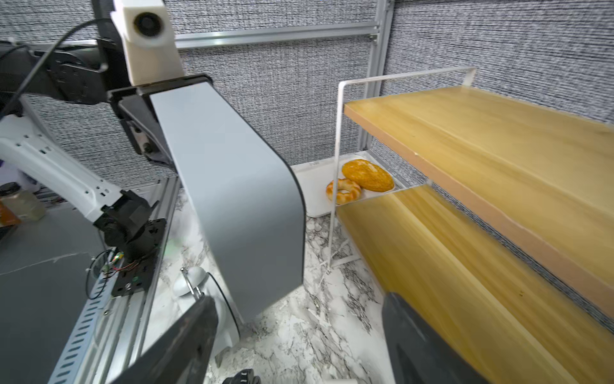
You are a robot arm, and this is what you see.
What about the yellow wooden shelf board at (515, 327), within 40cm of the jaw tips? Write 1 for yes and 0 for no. 1
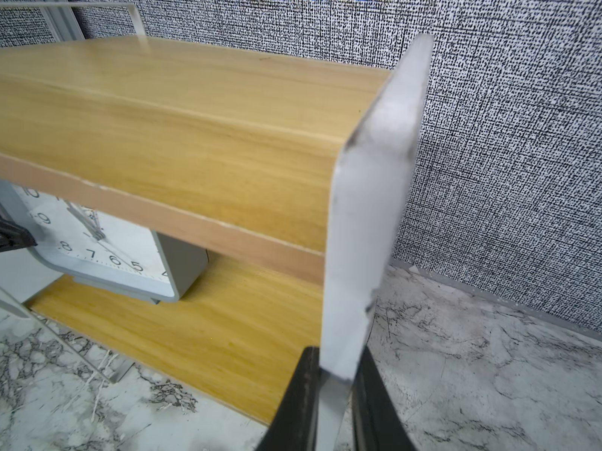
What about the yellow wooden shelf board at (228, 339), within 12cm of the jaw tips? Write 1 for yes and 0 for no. 0
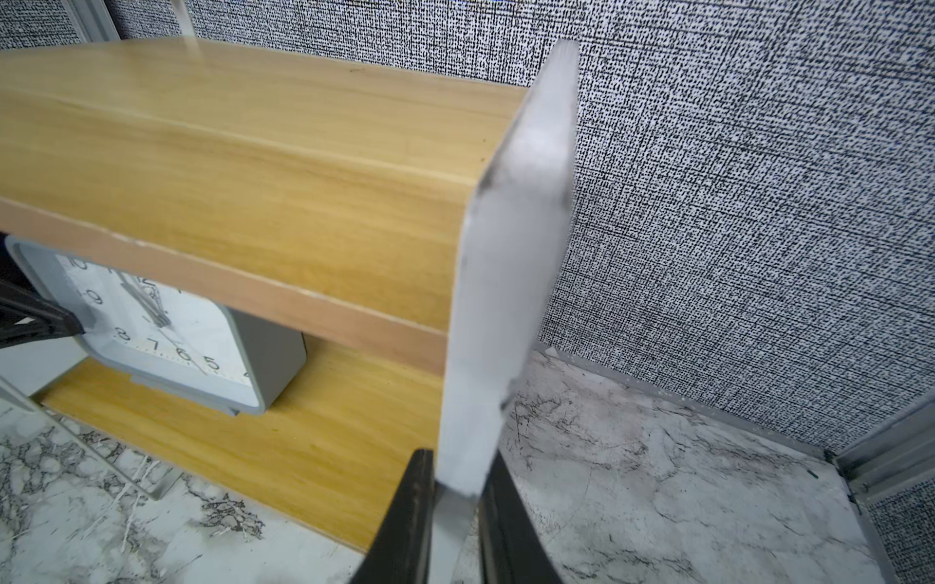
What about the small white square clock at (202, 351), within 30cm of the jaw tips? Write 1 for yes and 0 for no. 1
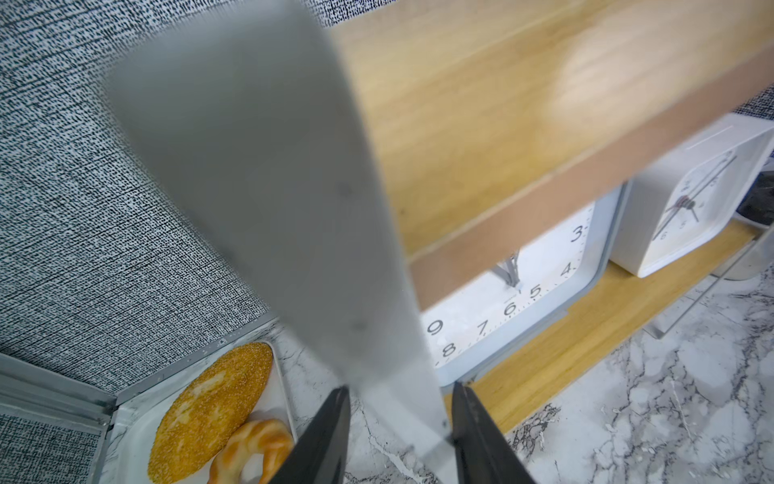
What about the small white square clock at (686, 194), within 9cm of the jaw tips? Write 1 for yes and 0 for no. 0
